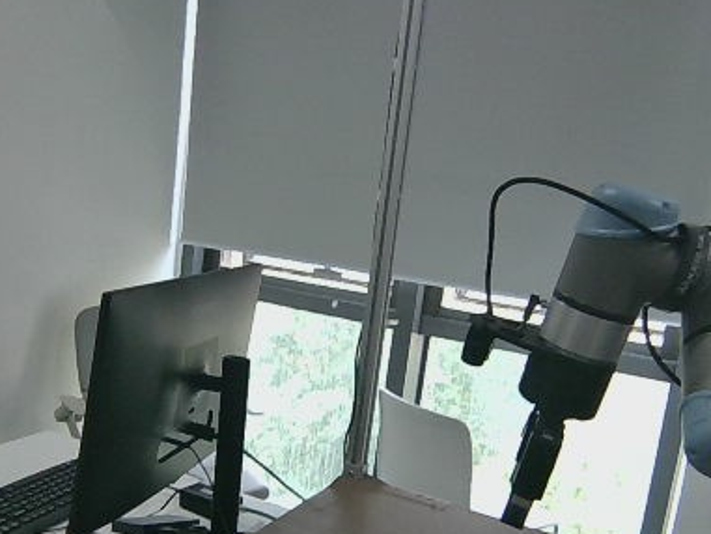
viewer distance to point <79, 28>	244 cm
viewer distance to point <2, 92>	220 cm
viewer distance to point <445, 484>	210 cm
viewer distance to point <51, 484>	144 cm
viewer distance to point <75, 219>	253 cm
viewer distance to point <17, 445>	165 cm
